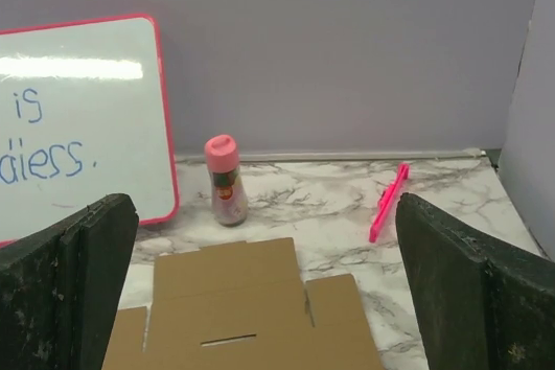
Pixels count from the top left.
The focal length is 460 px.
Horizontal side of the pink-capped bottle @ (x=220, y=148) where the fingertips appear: right
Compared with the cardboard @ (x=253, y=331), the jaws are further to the right in the image.
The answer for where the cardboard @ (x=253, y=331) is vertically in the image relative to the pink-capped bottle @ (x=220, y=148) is down.
